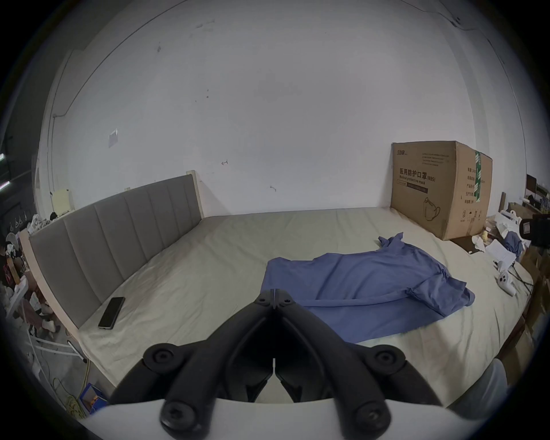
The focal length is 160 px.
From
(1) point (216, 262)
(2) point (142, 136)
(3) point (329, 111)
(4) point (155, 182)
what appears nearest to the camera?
(1) point (216, 262)

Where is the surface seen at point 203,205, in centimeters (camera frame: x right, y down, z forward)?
(-57.2, -12.2, 122.2)

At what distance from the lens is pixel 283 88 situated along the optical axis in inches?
34.28

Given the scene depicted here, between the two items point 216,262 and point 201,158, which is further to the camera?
point 201,158

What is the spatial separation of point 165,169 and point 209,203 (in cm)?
51.2

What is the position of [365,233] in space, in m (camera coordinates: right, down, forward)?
(0.438, 0.060, 0.715)

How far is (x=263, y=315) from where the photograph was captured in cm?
7.8

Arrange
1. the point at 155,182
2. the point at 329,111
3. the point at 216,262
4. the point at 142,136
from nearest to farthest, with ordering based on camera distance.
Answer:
the point at 216,262
the point at 155,182
the point at 329,111
the point at 142,136

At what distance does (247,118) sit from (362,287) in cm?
115.3

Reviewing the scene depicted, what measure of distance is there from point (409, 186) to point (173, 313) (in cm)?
134.2

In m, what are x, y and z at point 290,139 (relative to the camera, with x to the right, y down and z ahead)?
(0.105, -0.547, 1.006)

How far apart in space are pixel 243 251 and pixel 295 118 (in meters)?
0.904

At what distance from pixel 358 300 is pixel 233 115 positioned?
1236 mm

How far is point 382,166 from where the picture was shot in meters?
0.999

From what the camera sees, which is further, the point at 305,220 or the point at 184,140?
the point at 184,140

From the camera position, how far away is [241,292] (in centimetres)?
44.0

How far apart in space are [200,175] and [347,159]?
1088 millimetres

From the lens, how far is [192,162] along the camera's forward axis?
1.103 meters

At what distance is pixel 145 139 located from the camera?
1.037 metres

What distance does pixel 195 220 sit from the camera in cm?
110.1

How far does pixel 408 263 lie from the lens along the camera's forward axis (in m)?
0.449

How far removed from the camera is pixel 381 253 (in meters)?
0.538

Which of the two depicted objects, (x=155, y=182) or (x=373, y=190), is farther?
(x=373, y=190)
